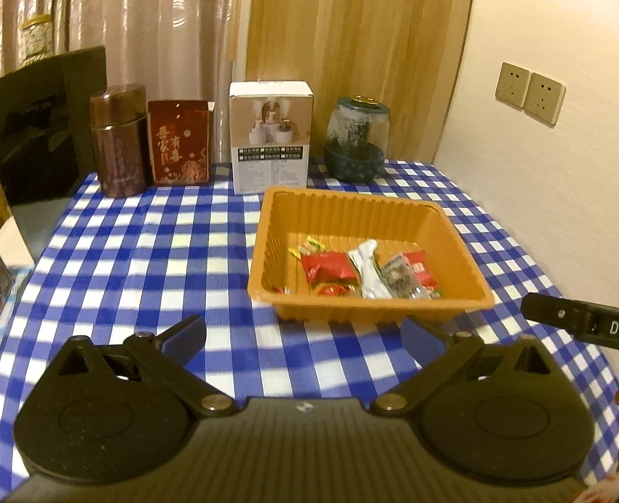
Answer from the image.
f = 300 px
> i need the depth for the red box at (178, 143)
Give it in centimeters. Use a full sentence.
The red box at (178, 143) appears at a camera distance of 45.5 centimeters.
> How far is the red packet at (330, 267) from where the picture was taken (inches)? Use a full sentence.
In this image, the depth of the red packet at (330, 267) is roughly 14.4 inches.
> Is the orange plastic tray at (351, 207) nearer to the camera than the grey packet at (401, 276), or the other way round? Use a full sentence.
Of the two, the grey packet at (401, 276) and the orange plastic tray at (351, 207), the one nearest the camera is the grey packet.
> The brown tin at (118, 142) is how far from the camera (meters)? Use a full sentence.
From the lens, the brown tin at (118, 142) is about 0.402 meters away.
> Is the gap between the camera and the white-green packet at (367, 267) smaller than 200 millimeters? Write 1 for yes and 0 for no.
0
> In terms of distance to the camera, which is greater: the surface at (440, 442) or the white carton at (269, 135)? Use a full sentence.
Between the surface at (440, 442) and the white carton at (269, 135), the one lying at greater depth is the white carton at (269, 135).
